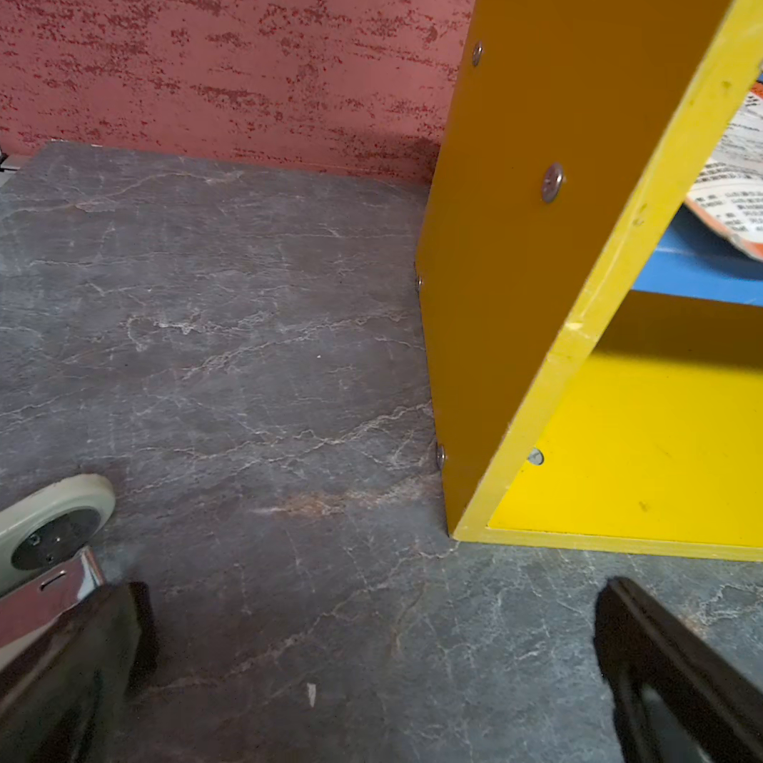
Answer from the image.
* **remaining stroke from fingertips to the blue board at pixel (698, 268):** 5 cm
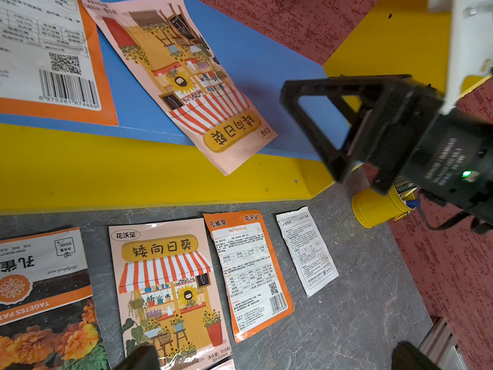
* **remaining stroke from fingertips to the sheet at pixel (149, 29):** 22 cm
